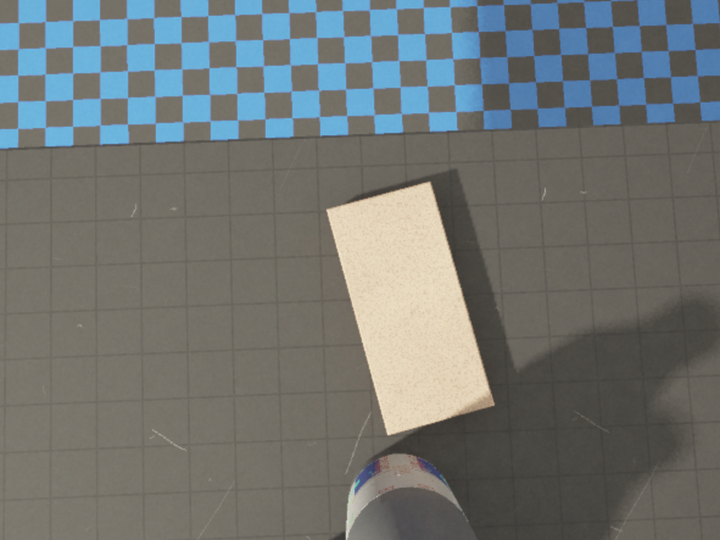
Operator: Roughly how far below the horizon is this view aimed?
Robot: Approximately 86 deg.
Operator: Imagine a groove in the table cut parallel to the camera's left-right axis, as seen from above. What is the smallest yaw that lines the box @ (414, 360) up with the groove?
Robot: Approximately 75 deg.
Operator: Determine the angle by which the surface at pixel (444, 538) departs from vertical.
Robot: Approximately 23 deg.
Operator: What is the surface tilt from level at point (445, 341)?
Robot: Approximately 0 deg.
